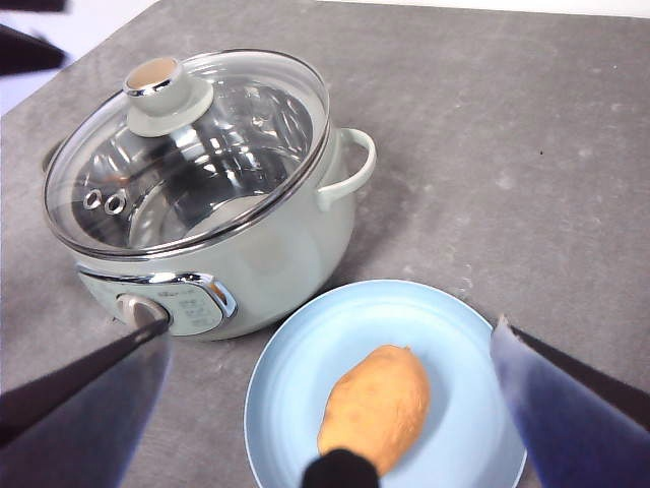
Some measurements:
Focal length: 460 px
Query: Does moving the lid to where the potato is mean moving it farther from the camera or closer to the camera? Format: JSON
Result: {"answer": "closer"}
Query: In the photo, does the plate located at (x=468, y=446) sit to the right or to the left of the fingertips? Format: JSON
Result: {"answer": "right"}
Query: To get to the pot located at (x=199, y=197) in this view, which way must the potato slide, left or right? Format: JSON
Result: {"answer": "left"}
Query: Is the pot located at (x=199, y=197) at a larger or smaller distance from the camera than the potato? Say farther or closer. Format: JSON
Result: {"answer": "farther"}
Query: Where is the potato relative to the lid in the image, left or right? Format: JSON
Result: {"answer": "right"}
